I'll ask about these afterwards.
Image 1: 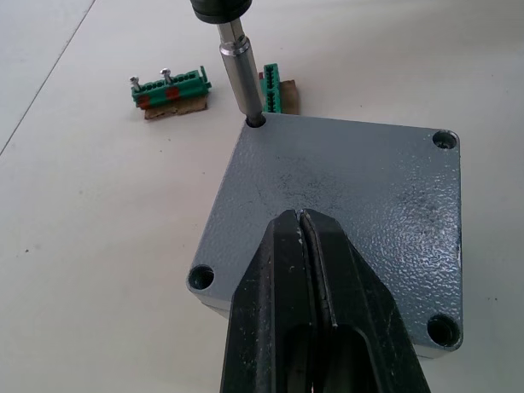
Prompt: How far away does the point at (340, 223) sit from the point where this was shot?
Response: About 3.6 inches

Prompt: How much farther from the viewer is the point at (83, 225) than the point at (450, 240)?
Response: About 2.8 inches

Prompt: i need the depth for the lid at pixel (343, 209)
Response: About 3.8 inches

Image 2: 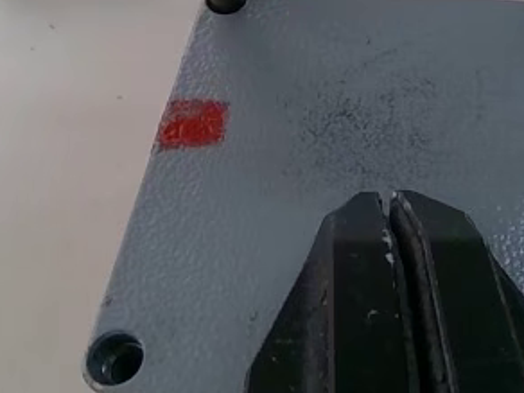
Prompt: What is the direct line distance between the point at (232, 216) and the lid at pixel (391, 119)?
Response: About 1.1 inches

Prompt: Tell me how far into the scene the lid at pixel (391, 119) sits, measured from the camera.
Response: About 4.2 inches

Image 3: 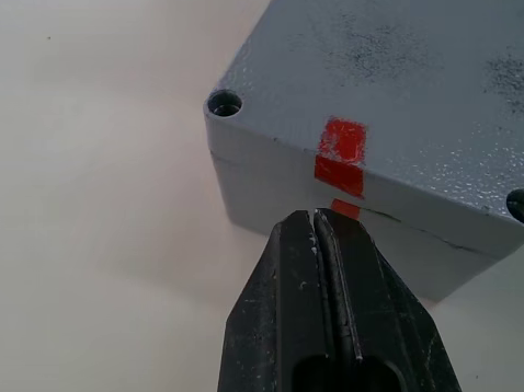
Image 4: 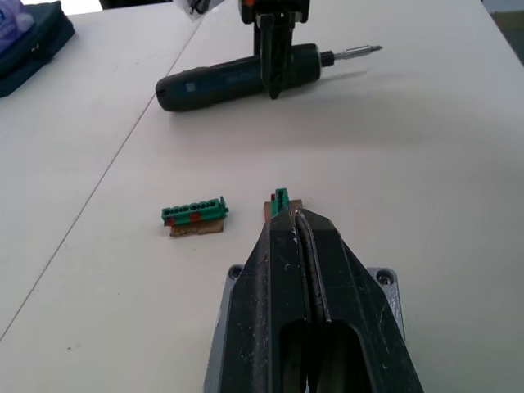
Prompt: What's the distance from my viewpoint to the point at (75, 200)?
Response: About 10.2 inches

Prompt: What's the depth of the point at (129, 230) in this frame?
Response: About 9.0 inches

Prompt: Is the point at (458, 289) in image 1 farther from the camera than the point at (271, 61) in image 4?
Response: No

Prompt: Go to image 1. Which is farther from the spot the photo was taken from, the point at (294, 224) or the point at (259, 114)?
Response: The point at (259, 114)

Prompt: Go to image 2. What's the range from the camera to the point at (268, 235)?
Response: About 3.9 inches

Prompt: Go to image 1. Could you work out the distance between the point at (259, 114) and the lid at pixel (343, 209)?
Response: About 1.6 inches

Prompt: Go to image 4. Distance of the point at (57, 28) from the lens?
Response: About 18.7 inches

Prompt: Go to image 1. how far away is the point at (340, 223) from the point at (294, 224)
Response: About 0.5 inches

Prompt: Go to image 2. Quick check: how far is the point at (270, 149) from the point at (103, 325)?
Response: About 1.4 inches

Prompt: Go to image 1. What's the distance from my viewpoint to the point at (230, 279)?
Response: About 3.5 inches

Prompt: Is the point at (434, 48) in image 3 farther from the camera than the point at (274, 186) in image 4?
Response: No

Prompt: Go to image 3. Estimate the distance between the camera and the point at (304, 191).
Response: About 3.6 inches

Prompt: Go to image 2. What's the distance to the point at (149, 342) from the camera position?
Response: About 3.7 inches

